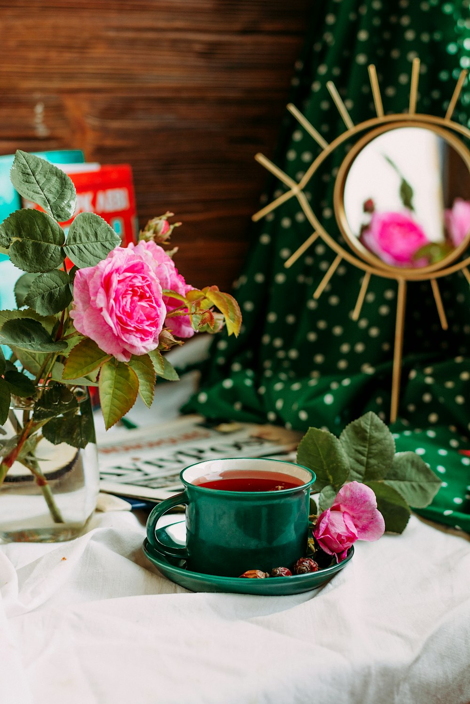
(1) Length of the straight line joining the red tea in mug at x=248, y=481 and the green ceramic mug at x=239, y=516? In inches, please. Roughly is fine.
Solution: 2 inches
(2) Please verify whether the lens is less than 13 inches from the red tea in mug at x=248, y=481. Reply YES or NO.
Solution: NO
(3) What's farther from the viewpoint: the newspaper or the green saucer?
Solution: The newspaper
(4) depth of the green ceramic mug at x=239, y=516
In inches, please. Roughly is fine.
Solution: 30 inches
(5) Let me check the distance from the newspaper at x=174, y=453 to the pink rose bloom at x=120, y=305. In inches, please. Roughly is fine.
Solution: 15 inches
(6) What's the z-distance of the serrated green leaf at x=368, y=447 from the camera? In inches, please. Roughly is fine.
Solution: 35 inches
